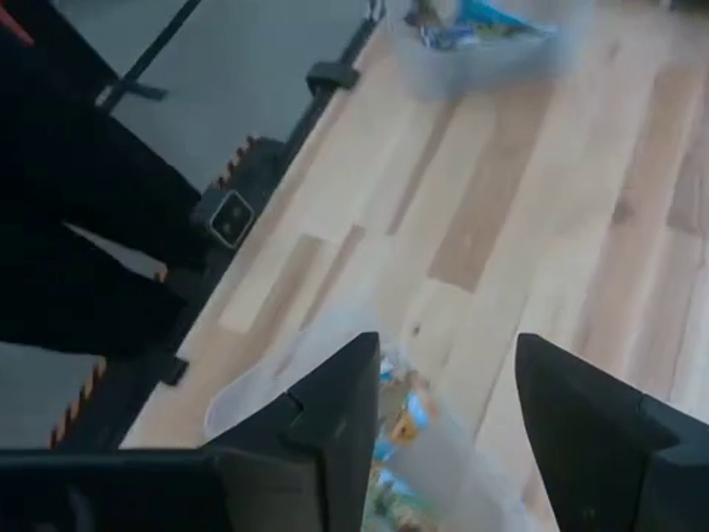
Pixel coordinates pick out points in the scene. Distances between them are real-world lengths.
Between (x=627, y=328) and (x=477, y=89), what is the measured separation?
0.292m

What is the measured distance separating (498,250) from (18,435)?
1589 millimetres

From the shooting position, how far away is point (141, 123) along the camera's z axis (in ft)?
6.351

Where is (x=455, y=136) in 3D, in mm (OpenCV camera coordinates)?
(104, -132, 484)

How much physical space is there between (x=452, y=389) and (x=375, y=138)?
0.896 ft

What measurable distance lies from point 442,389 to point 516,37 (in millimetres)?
344

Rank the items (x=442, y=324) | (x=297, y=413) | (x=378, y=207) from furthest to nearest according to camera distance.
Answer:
(x=378, y=207) → (x=442, y=324) → (x=297, y=413)

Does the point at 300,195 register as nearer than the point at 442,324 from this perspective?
No

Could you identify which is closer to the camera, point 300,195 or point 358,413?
point 358,413

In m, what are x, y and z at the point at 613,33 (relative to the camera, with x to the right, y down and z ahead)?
(0.282, -0.253, 0.494)

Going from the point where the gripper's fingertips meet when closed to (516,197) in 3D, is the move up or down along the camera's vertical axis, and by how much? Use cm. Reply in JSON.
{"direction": "up", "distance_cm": 8.4}

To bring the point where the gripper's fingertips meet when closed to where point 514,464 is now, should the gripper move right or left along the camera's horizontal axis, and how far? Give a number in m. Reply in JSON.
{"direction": "right", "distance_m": 0.097}

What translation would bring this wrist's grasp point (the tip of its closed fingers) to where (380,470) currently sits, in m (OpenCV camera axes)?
(-0.004, 0.118, 0.212)

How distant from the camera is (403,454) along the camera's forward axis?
1.201 ft

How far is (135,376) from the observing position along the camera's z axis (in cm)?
45.0

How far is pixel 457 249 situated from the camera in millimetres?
429

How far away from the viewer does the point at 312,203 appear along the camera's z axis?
491 mm

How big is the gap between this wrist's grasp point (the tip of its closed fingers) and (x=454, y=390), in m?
0.288

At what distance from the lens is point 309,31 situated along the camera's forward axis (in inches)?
75.90

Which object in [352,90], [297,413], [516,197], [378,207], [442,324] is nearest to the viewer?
[297,413]

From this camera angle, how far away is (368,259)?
1.469ft

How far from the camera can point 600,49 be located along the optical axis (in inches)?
19.23

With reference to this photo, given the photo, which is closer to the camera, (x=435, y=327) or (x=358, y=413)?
(x=358, y=413)

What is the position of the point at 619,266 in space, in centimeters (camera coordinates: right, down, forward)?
(22.4, 0.1, 38.5)

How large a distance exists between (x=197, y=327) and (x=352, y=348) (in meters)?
0.395

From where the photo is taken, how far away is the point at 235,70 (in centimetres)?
193.5

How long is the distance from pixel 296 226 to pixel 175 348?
0.519 feet
